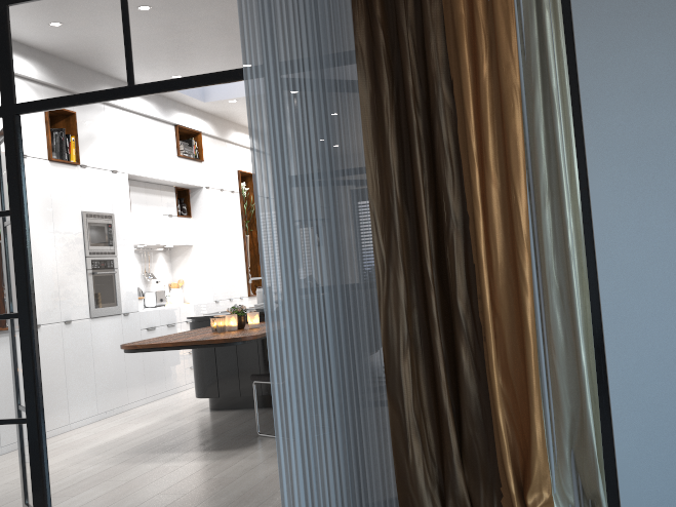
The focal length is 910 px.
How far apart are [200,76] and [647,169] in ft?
6.67

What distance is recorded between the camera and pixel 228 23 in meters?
4.22

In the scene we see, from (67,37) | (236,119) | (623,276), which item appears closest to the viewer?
(623,276)

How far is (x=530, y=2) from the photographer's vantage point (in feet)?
11.7

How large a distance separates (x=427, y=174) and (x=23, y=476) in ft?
8.30

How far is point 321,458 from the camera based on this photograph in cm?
384

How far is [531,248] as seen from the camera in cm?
359

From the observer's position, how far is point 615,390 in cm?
357

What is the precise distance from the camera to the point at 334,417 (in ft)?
12.6

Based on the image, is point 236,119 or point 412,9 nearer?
point 412,9

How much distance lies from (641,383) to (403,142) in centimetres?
132

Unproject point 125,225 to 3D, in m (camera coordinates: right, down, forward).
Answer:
(-2.17, -0.29, 9.27)

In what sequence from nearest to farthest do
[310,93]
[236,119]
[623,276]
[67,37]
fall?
[623,276], [310,93], [67,37], [236,119]

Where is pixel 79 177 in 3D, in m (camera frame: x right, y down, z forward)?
(-2.42, -0.72, 8.48)

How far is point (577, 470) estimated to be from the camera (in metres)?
3.55

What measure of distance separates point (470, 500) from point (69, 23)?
9.55 ft

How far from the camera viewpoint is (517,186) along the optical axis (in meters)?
3.53

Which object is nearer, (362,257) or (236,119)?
(362,257)

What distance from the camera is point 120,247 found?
912 centimetres

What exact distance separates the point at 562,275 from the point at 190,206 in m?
8.32

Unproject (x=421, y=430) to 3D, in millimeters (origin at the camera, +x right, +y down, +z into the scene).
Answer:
(325, 693, 3573)

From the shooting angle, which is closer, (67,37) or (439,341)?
(439,341)

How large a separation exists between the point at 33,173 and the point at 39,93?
347cm
